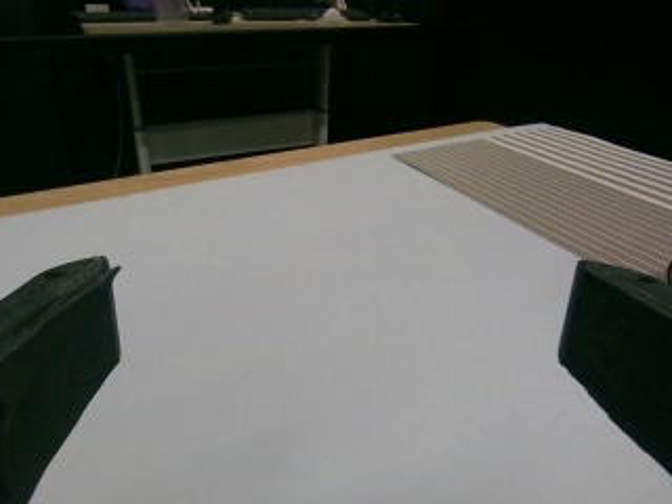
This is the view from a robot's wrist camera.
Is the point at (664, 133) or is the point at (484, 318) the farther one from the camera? the point at (664, 133)
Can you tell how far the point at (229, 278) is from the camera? 0.321 m
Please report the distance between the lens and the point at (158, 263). 0.331 m
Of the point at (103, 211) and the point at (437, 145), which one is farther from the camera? the point at (437, 145)
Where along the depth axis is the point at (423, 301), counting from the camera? 0.311 m
